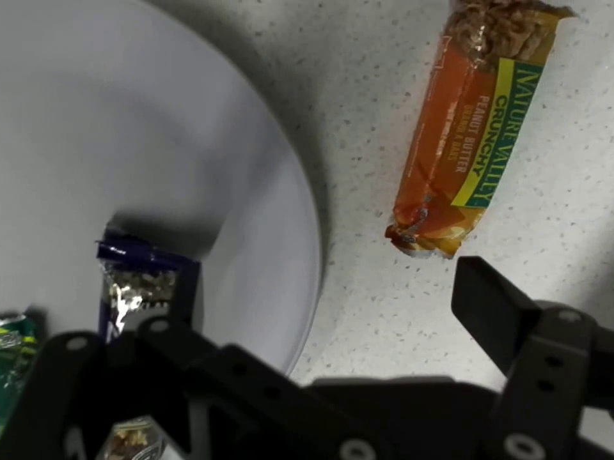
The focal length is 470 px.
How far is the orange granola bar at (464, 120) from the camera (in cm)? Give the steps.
Actual span ≈ 4.5 cm
Endpoints: (423, 101), (514, 143)
Span in pixels = √((514 - 423)² + (143 - 101)²) = 100 px
Distance = focal length × actual span / span in pixels = 470 × 4.5 / 100 = 21.1 cm
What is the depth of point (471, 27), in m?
0.195
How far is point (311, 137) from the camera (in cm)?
21.7
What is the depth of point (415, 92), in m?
0.221
